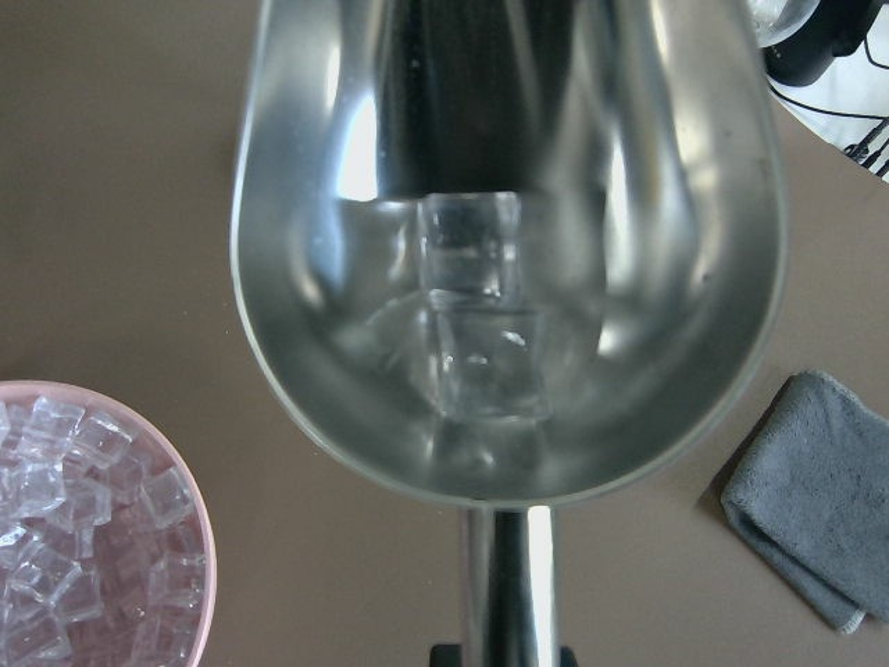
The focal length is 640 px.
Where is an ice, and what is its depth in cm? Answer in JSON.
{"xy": [489, 348], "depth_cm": 11.7}
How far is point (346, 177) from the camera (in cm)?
13.1
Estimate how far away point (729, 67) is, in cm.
12.7
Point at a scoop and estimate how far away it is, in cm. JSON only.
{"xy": [510, 235], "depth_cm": 12.6}
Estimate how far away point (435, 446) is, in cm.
11.8
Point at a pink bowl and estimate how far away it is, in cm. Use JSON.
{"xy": [17, 392], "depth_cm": 31.3}
